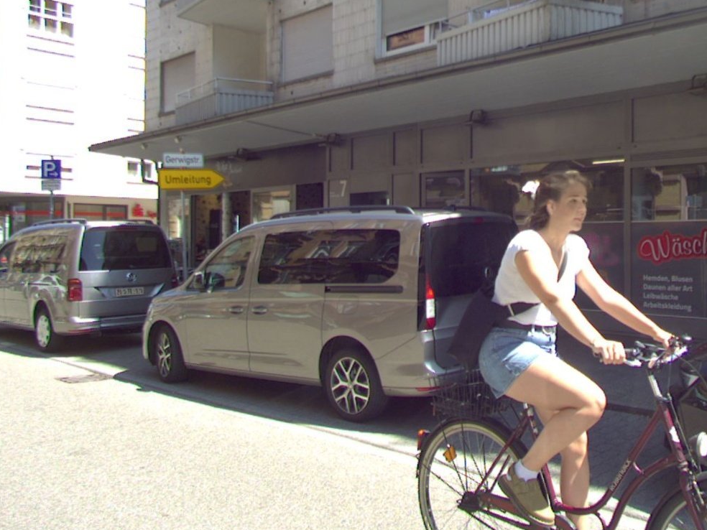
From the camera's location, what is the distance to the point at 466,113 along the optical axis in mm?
11510

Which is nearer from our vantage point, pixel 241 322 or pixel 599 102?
pixel 241 322

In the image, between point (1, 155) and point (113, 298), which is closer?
point (113, 298)

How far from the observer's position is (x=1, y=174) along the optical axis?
29414 mm

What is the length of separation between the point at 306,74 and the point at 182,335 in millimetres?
7725

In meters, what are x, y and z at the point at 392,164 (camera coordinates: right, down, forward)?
(0.74, -1.79, 13.06)

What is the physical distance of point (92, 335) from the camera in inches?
398

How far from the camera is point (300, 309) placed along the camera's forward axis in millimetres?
6584

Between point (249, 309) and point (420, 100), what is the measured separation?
511cm

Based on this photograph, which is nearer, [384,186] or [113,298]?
[113,298]

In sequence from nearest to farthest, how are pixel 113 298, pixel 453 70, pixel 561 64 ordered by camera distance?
pixel 561 64 < pixel 453 70 < pixel 113 298

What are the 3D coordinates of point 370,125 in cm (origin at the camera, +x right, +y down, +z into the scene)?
(33, -247, 1296)

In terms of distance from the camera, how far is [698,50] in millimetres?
7761

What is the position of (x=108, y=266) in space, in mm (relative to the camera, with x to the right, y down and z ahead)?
(-3279, 6, 10291)

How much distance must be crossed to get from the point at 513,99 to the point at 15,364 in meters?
7.67

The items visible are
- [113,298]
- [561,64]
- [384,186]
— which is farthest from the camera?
[384,186]

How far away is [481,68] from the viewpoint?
906 cm

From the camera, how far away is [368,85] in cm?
1044

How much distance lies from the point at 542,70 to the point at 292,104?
14.8 feet

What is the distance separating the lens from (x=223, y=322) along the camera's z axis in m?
7.41

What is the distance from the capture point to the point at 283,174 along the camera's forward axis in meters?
15.3

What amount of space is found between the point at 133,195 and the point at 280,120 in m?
21.5

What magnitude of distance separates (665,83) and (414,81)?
3412 mm
